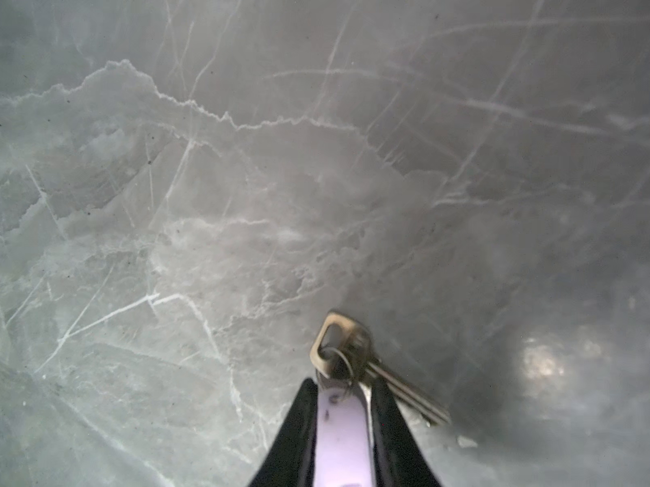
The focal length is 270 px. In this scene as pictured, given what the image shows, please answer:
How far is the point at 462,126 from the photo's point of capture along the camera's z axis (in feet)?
0.257

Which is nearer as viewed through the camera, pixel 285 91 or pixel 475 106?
pixel 475 106

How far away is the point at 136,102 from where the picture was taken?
0.130 metres

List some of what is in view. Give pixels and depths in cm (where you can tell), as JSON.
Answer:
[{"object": "oblong tag", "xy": [340, 436]}, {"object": "keys", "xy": [339, 341], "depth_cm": 10.4}]

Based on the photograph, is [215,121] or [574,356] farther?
[215,121]

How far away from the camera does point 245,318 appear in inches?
4.77

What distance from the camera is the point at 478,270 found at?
0.082 meters

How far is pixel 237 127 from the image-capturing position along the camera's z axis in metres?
0.110

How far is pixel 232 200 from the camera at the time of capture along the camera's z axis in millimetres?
115

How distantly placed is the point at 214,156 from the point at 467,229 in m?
0.101

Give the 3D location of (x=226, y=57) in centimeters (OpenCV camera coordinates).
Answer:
(-3.8, -6.8, 10.7)

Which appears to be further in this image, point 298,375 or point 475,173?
point 298,375

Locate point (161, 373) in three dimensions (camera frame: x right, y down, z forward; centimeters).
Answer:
(-8.3, 6.3, 14.8)

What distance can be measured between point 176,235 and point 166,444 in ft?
0.353

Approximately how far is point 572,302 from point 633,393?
0.028 m

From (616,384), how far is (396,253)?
0.226 feet

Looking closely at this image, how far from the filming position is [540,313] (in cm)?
7.7

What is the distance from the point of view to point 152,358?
150 mm
